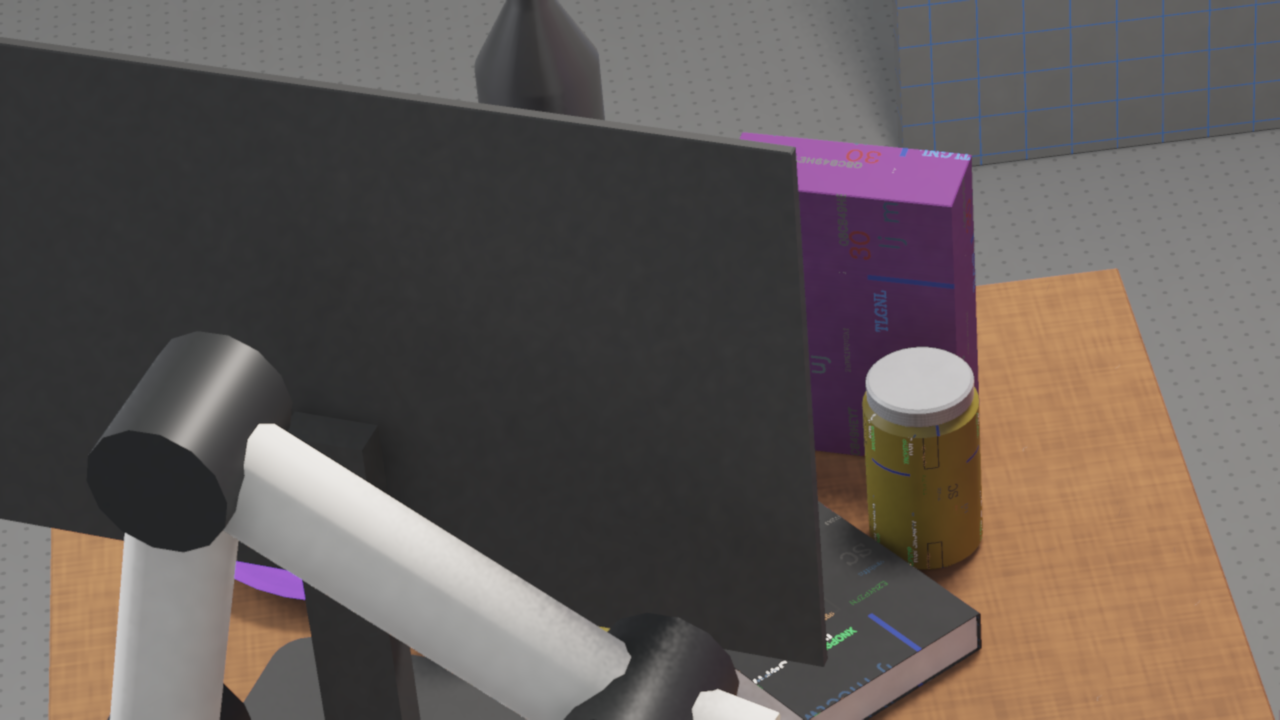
What depth does the camera see the jar at (923, 457) at? Tell me briefly.
Close to 267 centimetres.
Pixel (285, 583) is how far from the camera? Tell me briefly.
I'd say 275 centimetres.
Depth reading at pixel (351, 349)? Tell me briefly.
242 centimetres or so.
How do pixel (144, 422) and pixel (834, 506) compare, which is closer to the camera? Tell me briefly.
Pixel (144, 422), it seems.
please estimate depth for pixel (886, 299)
Tell me briefly.
About 275 centimetres from the camera.
